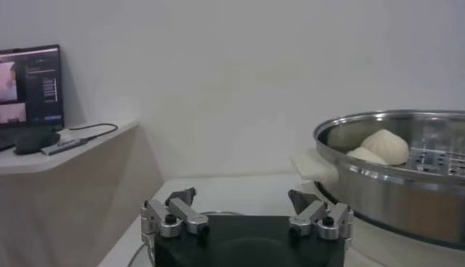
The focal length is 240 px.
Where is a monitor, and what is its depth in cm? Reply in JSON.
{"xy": [31, 97], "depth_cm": 74.1}
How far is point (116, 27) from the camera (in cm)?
70.1
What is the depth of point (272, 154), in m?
0.731
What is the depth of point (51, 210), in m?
0.892
